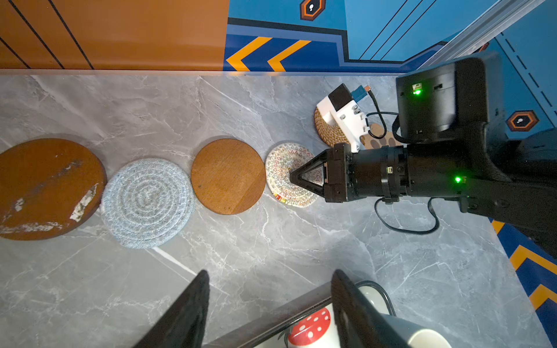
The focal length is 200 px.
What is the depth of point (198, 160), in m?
0.28
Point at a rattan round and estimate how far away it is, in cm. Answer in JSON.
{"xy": [327, 132], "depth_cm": 37.9}
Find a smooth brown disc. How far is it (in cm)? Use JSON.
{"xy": [228, 176], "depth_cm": 28.7}
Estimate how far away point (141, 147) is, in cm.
27.3
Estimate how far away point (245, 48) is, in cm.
35.2
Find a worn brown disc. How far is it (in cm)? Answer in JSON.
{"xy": [48, 188], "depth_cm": 21.9}
